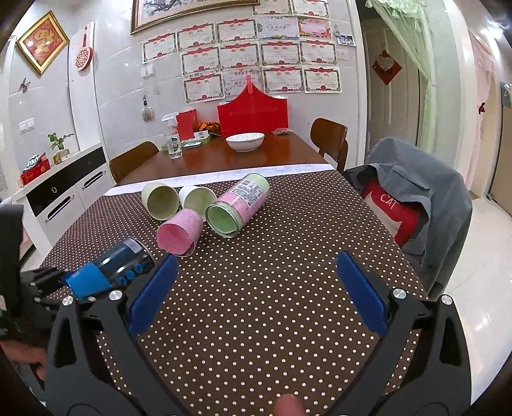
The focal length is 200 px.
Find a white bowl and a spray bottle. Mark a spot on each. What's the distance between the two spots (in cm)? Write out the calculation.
White bowl: at (245, 141), depth ~ 78.1 cm
Spray bottle: at (173, 141), depth ~ 85.2 cm
Offset across the image ~ 35.1 cm
Depth offset = 85.2 - 78.1 = 7.1 cm
Distance = sqrt(offset across the image**2 + depth offset**2) = sqrt(35.1**2 + 7.1**2) = 35.8 cm
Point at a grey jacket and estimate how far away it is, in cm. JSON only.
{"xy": [419, 198], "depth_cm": 40.3}
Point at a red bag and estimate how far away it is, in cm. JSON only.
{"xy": [253, 112], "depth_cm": 109.2}
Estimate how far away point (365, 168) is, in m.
0.61
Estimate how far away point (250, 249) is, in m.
0.32
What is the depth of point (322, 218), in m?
0.37
